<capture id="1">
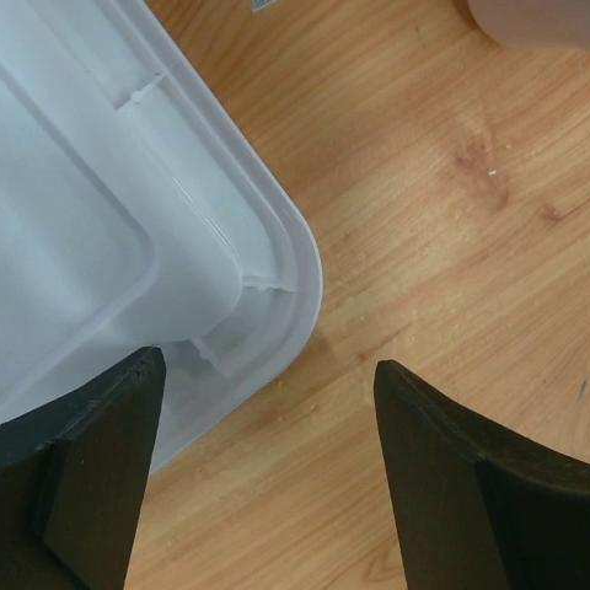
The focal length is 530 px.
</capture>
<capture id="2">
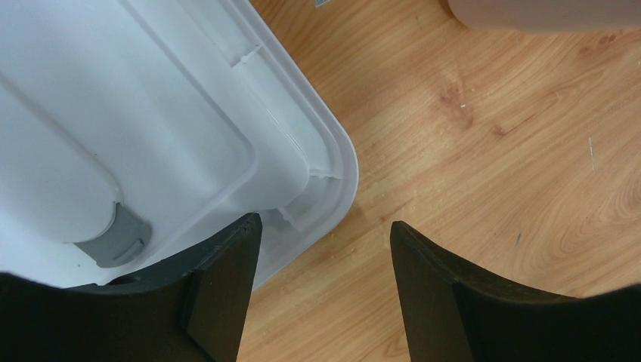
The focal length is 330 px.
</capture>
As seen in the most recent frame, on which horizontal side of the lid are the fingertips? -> right
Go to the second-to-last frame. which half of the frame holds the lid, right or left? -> left
